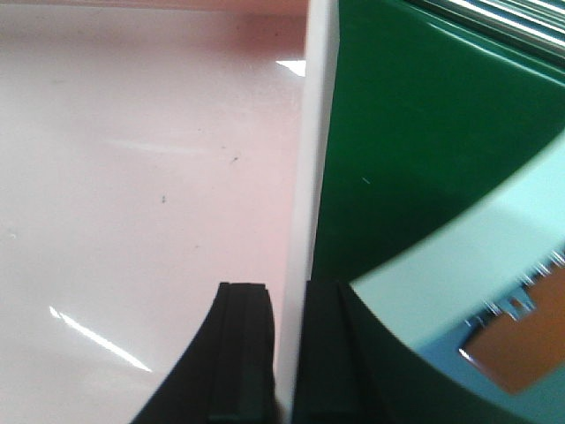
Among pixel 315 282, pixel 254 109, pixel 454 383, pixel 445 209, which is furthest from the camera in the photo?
pixel 445 209

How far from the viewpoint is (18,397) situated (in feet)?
0.731

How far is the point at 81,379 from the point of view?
0.718ft

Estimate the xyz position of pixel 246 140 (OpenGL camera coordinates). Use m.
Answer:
(-0.015, 0.025, -0.193)

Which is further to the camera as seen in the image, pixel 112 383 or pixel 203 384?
pixel 112 383

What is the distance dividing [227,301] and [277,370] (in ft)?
0.064

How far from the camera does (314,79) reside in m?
0.124

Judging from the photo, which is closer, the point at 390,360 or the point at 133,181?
the point at 390,360

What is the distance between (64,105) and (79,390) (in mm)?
140

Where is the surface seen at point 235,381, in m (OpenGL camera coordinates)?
(-0.008, -0.031, -0.074)

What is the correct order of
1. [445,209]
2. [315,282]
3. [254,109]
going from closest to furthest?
[315,282]
[254,109]
[445,209]

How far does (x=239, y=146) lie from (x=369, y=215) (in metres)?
0.208

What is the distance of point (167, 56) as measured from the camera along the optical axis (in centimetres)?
20.1

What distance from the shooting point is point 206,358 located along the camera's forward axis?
81 millimetres

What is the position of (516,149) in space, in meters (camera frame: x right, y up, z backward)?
(0.200, 0.040, -0.375)

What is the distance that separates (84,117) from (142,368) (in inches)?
4.83

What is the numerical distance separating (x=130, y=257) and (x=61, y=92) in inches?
3.36

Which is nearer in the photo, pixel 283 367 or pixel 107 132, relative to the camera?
pixel 283 367

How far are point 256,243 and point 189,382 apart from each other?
11.9 centimetres

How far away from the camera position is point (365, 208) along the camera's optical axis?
1.236ft

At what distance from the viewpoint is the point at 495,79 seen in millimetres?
386

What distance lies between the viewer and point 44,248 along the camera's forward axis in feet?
0.686

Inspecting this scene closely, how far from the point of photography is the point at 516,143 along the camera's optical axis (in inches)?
14.82
